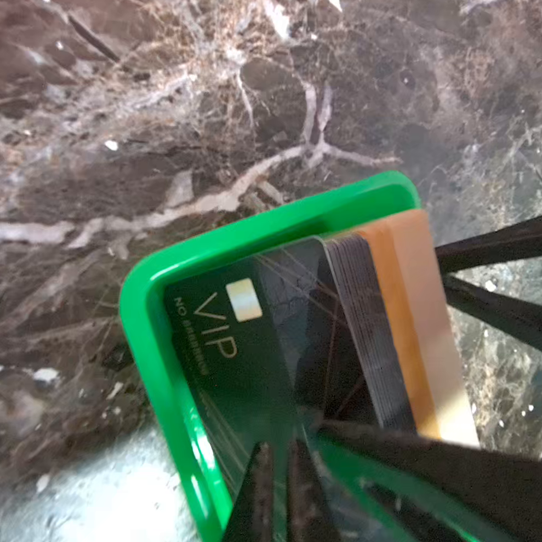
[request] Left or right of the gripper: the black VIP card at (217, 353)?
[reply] For the black VIP card at (217, 353), it's left.
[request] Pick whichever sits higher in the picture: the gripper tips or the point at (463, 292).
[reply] In the picture, the point at (463, 292) appears higher than the gripper tips.
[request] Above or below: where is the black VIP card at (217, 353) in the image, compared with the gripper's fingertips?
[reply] The black VIP card at (217, 353) appears above the gripper's fingertips in the image.
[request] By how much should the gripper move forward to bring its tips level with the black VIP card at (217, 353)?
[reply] About 2.9 cm, forward only.
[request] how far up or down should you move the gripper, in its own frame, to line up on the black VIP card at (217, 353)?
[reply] Around 0.8 cm up, I think.
